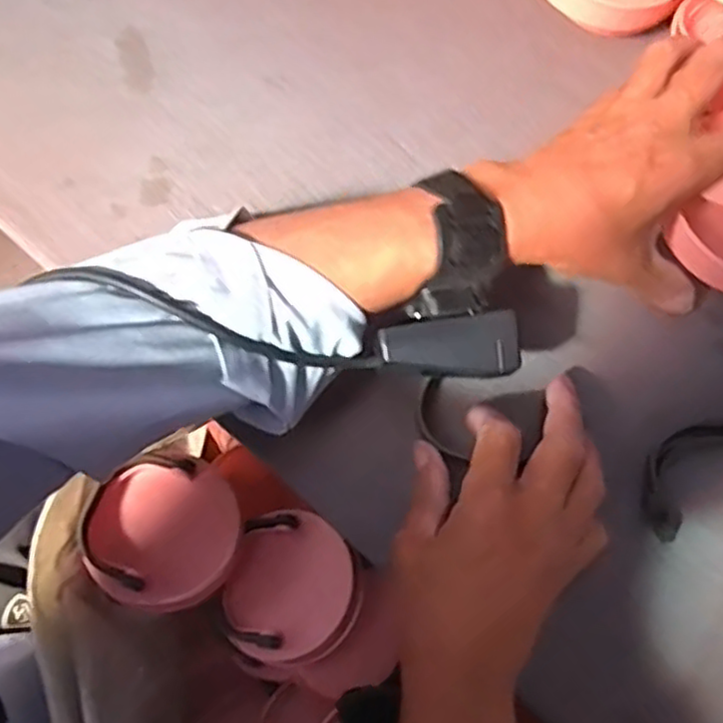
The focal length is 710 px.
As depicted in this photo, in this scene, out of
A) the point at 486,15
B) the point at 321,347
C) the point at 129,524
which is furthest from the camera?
the point at 486,15

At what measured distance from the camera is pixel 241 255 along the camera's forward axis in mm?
311

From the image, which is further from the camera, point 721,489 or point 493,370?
point 721,489

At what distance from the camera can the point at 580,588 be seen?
379mm

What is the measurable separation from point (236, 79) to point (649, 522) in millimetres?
375

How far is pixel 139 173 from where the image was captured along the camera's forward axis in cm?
44.8

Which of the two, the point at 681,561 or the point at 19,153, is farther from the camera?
the point at 19,153

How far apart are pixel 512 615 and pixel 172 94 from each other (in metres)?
0.382

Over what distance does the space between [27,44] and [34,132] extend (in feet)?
0.246

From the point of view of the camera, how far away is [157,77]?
18.90 inches

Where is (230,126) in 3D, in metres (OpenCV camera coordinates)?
(-0.083, -0.150, 0.463)

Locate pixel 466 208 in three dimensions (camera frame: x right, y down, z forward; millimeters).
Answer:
(48, -69, 326)

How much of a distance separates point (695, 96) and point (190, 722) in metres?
0.518

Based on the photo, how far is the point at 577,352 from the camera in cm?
41.1

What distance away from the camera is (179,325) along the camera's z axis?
0.297m

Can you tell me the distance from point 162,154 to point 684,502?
373 millimetres

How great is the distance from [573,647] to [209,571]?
8.56 inches

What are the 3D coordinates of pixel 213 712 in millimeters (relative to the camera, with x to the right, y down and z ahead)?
(-108, 258, 521)

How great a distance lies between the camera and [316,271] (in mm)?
317

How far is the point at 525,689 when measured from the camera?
14.37 inches

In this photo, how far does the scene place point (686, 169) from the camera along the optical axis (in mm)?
342

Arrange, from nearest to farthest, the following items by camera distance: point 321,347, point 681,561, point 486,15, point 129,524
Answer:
point 321,347 → point 681,561 → point 129,524 → point 486,15

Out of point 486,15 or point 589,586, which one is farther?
point 486,15
